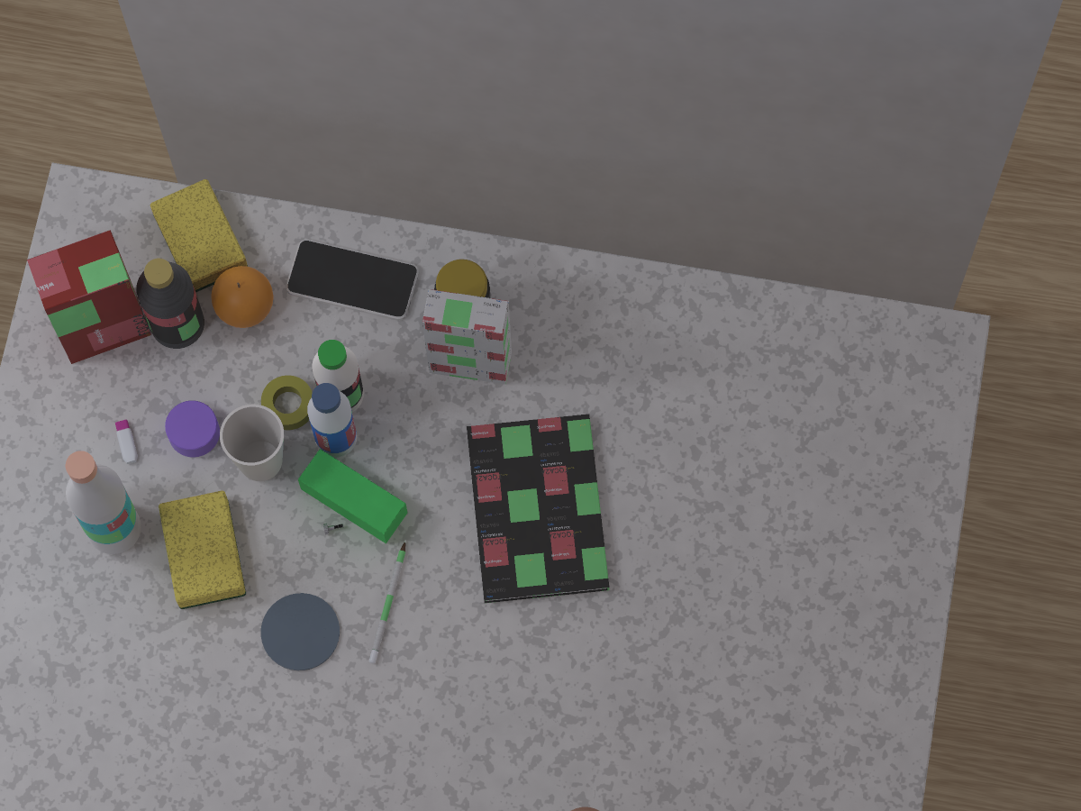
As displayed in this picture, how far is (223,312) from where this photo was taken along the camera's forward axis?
320.7 centimetres

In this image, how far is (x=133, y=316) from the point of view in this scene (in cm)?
318.3

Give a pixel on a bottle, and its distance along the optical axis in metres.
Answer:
[339, 370], 3.109 metres

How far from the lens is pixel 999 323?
4.047m

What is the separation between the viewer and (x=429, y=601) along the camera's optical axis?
3.149 m

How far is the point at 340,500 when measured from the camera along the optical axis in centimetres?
314.6

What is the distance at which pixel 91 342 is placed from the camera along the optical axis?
3205 mm

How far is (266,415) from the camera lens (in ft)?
10.297

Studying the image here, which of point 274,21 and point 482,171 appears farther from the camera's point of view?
point 482,171

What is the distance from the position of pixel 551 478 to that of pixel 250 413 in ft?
1.105

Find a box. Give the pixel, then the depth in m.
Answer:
(467, 336), 3.096 m

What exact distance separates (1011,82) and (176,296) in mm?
990

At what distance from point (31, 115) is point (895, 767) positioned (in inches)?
68.67

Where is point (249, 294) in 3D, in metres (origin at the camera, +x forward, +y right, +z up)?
(3.199, -0.322, 0.123)

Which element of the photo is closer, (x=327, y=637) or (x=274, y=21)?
(x=327, y=637)

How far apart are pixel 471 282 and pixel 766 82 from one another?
511 millimetres

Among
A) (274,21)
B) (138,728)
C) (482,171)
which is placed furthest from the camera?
(482,171)

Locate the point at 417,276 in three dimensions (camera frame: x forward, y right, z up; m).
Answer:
(3.263, -0.139, 0.146)

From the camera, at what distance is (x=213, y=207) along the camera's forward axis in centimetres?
326.5
